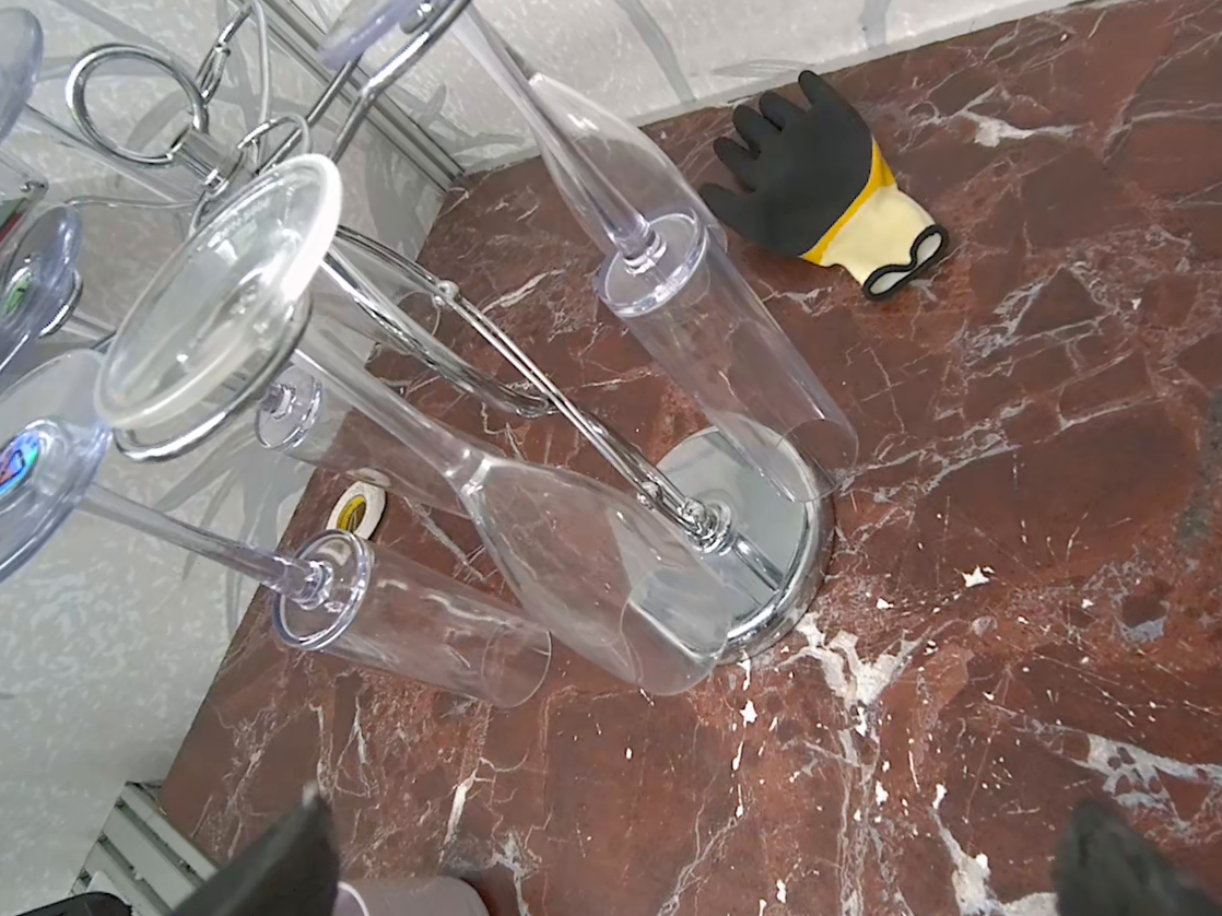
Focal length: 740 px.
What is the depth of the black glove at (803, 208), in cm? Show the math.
Actual span ≈ 10.3 cm
Edge pixels: (758, 242), (879, 152)
Span in the image = √((879 - 758)² + (242 - 152)²) = 151 px
Distance = focal length × actual span / span in the image = 740 × 10.3 / 151 = 50.5 cm
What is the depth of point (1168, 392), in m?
0.371
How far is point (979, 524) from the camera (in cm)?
39.4
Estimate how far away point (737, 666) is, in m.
0.432
